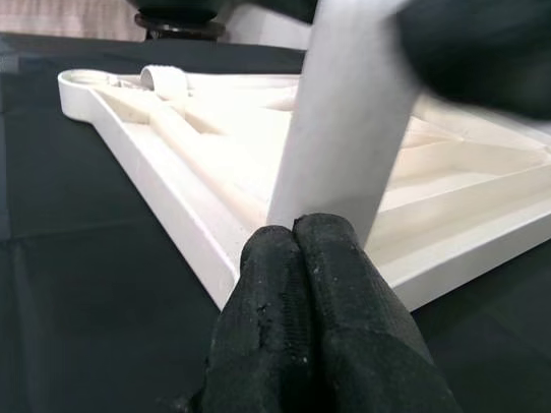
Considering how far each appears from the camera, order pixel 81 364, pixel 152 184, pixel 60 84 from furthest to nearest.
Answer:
1. pixel 60 84
2. pixel 152 184
3. pixel 81 364

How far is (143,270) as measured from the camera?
0.210 m

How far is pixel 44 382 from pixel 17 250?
82mm

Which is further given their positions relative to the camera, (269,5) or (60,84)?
(60,84)

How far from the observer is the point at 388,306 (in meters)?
0.064

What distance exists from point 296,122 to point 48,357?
0.133 meters

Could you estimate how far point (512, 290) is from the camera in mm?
245

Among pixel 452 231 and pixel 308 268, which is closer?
pixel 308 268

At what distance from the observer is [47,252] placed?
20.8cm

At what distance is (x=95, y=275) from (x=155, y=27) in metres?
0.936

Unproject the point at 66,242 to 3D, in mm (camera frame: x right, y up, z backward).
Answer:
(-110, -19, -216)

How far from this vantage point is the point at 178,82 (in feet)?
1.191

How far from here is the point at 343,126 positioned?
0.097 m

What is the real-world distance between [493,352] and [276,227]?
0.169 m

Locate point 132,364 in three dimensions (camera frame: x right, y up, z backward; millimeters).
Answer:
(-56, -62, -163)

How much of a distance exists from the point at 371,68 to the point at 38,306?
0.169 meters

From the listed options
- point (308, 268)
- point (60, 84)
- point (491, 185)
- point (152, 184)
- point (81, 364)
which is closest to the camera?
point (308, 268)

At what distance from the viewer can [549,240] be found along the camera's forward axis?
29.2 cm

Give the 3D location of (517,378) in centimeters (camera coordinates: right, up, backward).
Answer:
(11.2, -7.9, -19.3)

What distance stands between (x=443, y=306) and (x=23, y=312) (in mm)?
200

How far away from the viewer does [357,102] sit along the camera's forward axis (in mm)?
94

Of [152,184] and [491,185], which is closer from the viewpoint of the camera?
[152,184]

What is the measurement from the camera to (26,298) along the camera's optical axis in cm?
18.0
